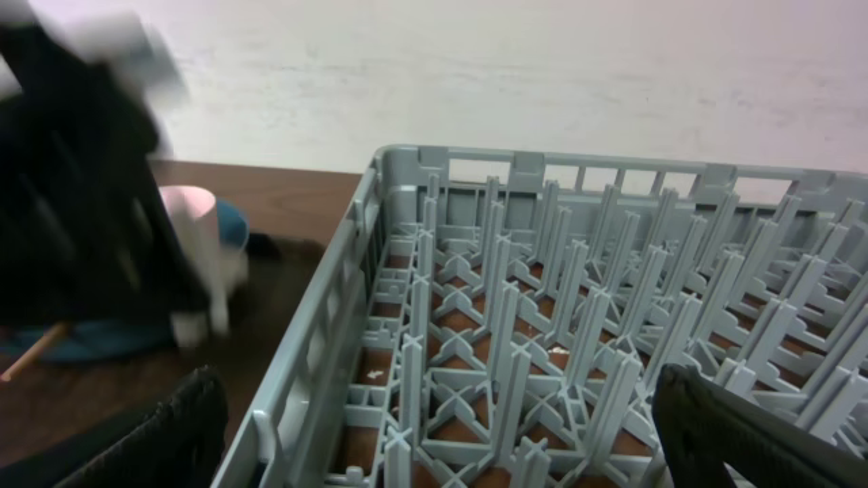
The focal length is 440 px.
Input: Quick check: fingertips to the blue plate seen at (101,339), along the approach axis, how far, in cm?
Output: 15.9 cm more.
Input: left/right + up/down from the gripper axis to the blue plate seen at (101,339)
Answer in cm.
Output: The gripper should go 21.6 cm left and 10.5 cm down.
